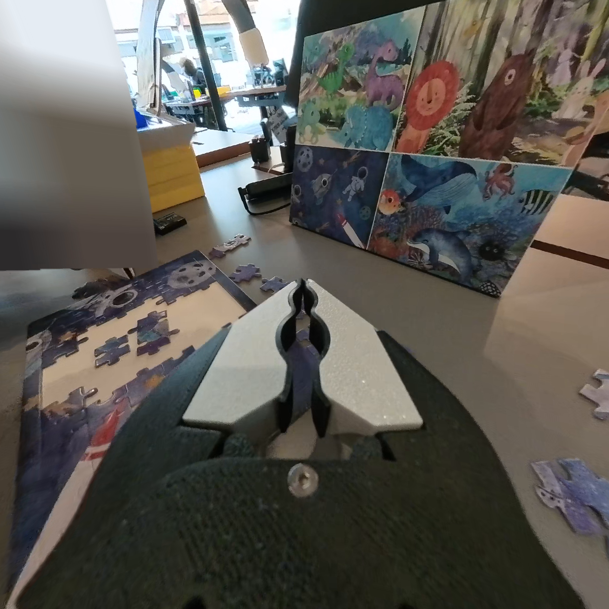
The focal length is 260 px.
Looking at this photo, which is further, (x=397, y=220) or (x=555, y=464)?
(x=397, y=220)

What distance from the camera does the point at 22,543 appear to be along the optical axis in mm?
151

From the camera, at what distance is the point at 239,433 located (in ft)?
0.21

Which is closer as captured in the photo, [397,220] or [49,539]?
[49,539]

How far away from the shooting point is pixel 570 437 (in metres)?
0.16

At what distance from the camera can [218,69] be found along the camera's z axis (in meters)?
4.53

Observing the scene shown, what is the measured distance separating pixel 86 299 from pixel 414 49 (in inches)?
17.82

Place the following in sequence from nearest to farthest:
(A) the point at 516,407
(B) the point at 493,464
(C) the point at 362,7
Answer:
(B) the point at 493,464 < (A) the point at 516,407 < (C) the point at 362,7

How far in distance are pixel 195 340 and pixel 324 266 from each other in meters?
0.17

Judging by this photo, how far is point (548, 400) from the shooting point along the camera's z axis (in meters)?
0.17

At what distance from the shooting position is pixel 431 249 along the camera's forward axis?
0.899ft

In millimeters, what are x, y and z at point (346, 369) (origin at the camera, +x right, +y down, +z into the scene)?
(13, 20, 79)

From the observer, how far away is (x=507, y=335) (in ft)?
0.70

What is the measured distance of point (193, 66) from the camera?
3.97 m

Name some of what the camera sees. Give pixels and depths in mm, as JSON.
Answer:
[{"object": "matte grey-beige tabletop", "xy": [412, 329], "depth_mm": 231}]

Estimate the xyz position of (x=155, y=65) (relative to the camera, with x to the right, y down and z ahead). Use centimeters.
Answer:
(-53.9, -86.6, 92.5)

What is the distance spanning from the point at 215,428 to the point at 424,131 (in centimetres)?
30.4
